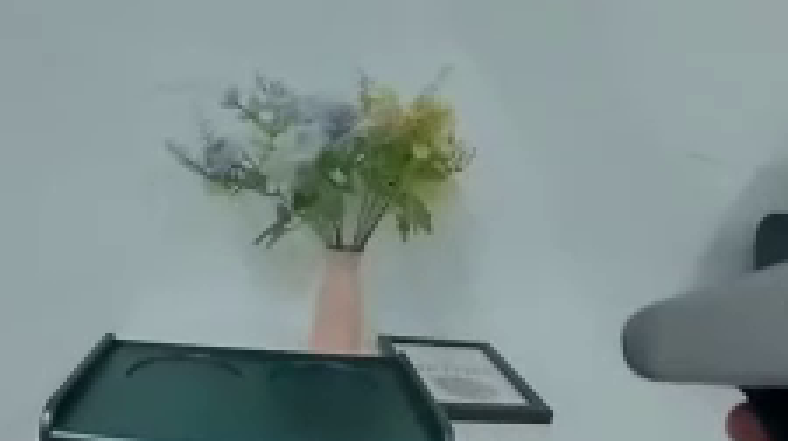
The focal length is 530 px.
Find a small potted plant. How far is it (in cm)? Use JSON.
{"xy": [341, 166], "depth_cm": 48.7}
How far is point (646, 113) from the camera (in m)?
0.692
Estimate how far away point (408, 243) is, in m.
0.698
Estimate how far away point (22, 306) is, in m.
0.660
